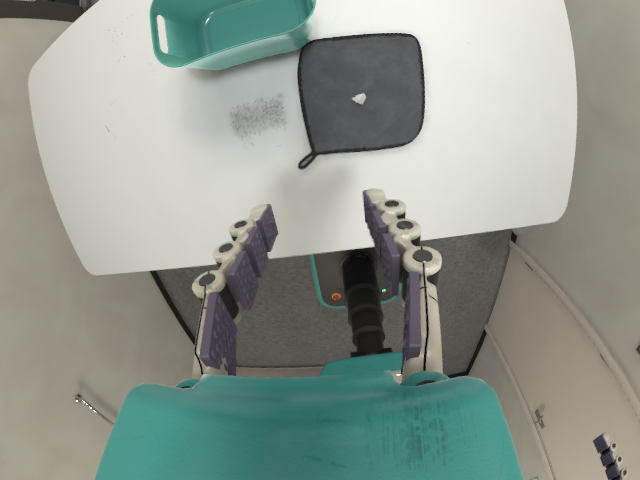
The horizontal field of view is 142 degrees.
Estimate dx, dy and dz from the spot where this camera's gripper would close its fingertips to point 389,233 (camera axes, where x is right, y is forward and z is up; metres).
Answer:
(0.031, -0.041, -0.006)

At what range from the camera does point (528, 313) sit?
1253mm

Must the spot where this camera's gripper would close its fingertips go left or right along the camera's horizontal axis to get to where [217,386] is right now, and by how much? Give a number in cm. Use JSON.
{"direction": "left", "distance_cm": 2.1}

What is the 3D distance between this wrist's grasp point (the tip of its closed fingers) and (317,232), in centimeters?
27.5

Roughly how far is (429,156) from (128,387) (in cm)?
190.7

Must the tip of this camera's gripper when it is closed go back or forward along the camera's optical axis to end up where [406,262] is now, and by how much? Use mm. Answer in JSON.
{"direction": "back", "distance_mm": 60}

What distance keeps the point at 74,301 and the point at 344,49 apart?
1.593 metres

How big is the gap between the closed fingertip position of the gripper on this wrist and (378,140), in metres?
0.254

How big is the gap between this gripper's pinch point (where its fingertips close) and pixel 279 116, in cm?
25.8

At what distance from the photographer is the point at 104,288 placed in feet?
3.754

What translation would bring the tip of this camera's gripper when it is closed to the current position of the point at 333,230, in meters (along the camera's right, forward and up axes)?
(0.023, 0.273, 0.007)

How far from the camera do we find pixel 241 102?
32.6cm

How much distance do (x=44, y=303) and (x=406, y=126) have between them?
157.8 centimetres

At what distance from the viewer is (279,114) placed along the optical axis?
335 mm

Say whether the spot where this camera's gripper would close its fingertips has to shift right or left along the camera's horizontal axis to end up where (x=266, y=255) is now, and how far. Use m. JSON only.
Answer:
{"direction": "left", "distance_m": 0.029}

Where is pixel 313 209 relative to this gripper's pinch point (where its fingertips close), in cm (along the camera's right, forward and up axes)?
(-0.9, 25.6, 4.0)

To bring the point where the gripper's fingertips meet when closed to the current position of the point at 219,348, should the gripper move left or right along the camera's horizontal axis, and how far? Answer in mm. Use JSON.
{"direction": "left", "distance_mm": 32}

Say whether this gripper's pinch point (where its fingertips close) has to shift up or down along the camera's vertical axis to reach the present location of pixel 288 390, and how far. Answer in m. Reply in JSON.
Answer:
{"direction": "down", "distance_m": 0.039}

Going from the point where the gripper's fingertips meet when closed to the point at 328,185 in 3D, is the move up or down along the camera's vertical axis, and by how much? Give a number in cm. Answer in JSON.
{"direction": "up", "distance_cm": 7.4}

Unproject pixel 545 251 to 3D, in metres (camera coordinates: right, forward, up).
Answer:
(1.301, 1.082, -0.066)
